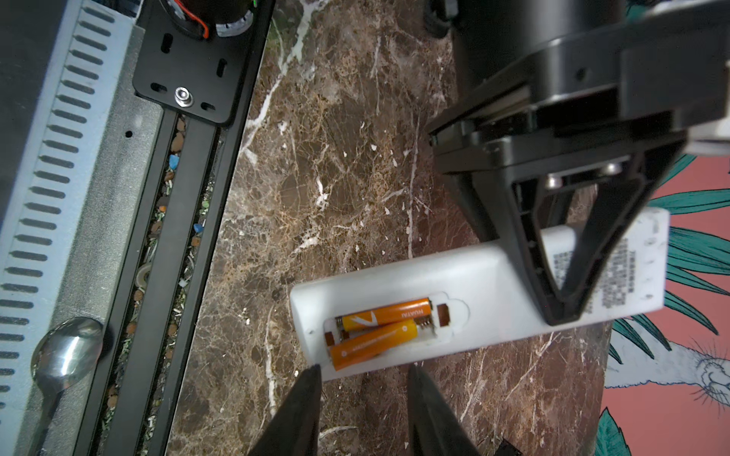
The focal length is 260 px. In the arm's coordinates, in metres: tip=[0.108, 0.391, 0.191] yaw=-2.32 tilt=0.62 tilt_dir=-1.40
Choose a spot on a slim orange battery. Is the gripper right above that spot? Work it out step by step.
Slim orange battery: at (383, 315)
Spot straight below the gripper: (336, 353)
Offset right in the picture ~ 0.021 m
Offset up in the picture ~ 0.016 m
Picture right, in the arm's axes = (cos(yaw), sin(yaw)) = (cos(-2.32), sin(-2.32)) = (-0.681, -0.732)
Picture up, in the arm's axes = (-sin(yaw), cos(yaw)) = (0.732, -0.681)
Move = offset right * picture right + offset up * picture up = 0.021 * (-0.681, -0.732) + 0.016 * (0.732, -0.681) = (-0.003, -0.026) m
New position = tip + move = (0.108, 0.391) + (-0.003, -0.026) = (0.105, 0.365) m
Distance to move = sqrt((-0.003)**2 + (-0.026)**2) = 0.026 m
Lined up (within 0.02 m)? 0.026 >= 0.02, so no
